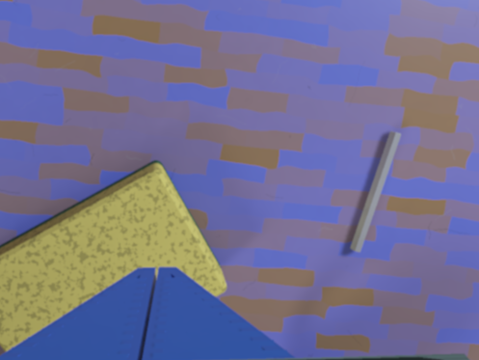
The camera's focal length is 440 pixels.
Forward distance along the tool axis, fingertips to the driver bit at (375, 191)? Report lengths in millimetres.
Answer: about 126 mm
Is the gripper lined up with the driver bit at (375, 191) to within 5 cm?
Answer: no
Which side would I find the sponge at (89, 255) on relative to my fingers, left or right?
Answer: left
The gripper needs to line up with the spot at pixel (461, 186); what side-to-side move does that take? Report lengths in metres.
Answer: 0.166 m right
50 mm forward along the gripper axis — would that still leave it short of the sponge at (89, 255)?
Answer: yes
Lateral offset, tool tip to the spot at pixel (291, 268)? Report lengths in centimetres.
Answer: 6.8 cm right
